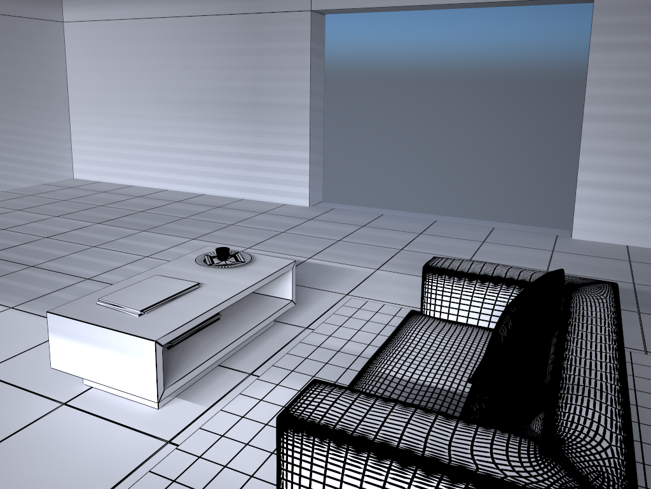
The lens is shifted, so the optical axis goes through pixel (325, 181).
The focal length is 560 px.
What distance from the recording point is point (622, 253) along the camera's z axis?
492 cm

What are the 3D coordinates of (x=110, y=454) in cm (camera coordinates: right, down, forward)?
(-84, 106, 219)

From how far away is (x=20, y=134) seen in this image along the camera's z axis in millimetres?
7426

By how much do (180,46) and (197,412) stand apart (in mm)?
5455

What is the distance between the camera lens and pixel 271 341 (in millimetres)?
3163

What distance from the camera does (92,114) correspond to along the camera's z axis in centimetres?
789

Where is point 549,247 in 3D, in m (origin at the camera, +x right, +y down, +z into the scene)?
(2.03, 0.59, 5.08)

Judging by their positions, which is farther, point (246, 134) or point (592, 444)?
point (246, 134)

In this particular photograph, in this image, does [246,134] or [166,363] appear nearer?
[166,363]

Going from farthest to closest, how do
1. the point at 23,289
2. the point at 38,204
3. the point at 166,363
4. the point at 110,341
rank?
the point at 38,204
the point at 23,289
the point at 166,363
the point at 110,341

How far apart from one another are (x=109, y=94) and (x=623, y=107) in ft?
20.6

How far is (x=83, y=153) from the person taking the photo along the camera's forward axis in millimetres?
8082

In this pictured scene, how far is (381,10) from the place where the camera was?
6102 mm

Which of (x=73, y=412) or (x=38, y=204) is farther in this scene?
(x=38, y=204)

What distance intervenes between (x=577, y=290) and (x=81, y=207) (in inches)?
217

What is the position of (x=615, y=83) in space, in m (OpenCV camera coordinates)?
(2.60, -0.88, 5.03)

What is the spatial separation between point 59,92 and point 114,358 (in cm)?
649

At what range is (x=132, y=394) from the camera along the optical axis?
2.41 meters

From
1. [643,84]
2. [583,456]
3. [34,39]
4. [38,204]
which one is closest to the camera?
[583,456]

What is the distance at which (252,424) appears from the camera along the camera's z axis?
7.85ft

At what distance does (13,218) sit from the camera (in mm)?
5838

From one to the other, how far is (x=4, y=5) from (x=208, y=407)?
260 inches

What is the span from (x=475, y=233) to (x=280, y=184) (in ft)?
7.84
